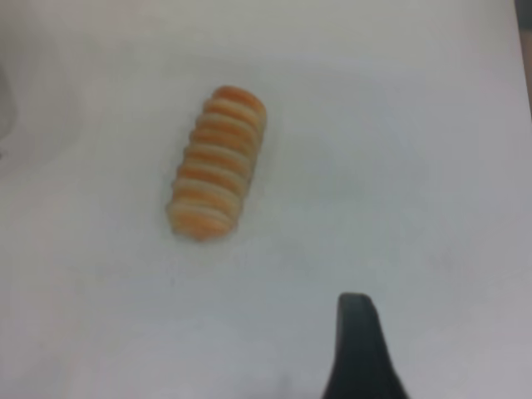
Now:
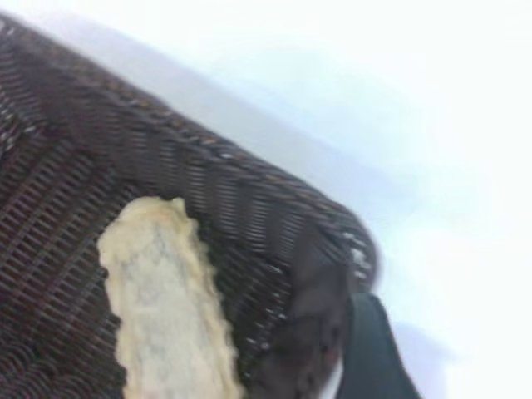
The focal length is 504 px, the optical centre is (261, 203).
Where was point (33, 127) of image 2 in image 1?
out of view
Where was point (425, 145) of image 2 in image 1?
[126, 28]
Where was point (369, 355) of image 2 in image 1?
on the gripper
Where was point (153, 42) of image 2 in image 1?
out of view
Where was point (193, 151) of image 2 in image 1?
out of view
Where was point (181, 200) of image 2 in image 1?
out of view
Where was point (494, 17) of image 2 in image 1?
out of view
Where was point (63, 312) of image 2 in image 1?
out of view
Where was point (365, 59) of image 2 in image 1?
out of view
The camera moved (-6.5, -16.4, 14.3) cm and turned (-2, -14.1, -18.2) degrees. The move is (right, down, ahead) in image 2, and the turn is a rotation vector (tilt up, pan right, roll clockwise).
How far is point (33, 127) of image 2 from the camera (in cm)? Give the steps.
Match in image 1: out of view, so can't triangulate
Depth: about 35.6 cm
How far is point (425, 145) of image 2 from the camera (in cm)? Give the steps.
Match in image 1: (126, 28)
Lens distortion: small
Without the rotation = (126, 28) rotated by (2, 14.1, 18.2) degrees = (313, -2)
Parallax in y = -2 - 145 = -147 px
Pixels from centre = -2 - 203 = -205 px
Depth = (focal length * move down - pixels from centre * move ahead) / parallax = (504 * (-16.4) - (-205) * 14.3) / (-147) = (-8265.6 - (-2931.5)) / (-147) = -5334.1 / (-147) = 36.3 cm
